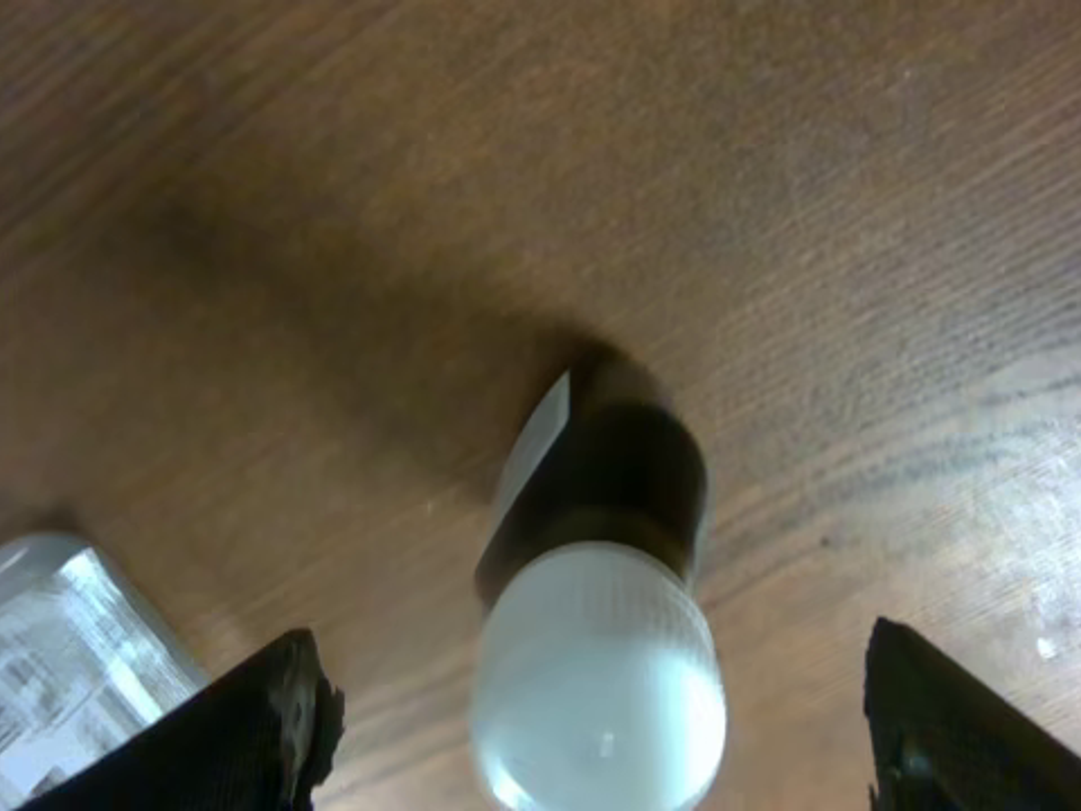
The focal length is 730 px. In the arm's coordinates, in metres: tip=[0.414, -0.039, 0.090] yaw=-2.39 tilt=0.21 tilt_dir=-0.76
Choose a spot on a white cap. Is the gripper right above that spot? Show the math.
White cap: pixel (600, 706)
Going straight down, the gripper lands at: (564, 671)
Error right in the image ≈ 0.004 m
Error up in the image ≈ 0.004 m
Image right, in the arm's axes = (cos(yaw), sin(yaw)) = (cos(-2.39), sin(-2.39)) = (-0.731, -0.683)
Image up, in the arm's axes = (-sin(yaw), cos(yaw)) = (0.683, -0.731)
Move = error right · image right + error up · image up = 0.004 · (-0.731, -0.683) + 0.004 · (0.683, -0.731) = (0.000, -0.006) m
Goal = tip + move = (0.414, -0.039) + (0.000, -0.006) = (0.414, -0.045) m
Length of the move = √(0.000² + (-0.006)²) = 0.006 m
Lined up (within 0.02 m)? 0.006 < 0.02, so yes
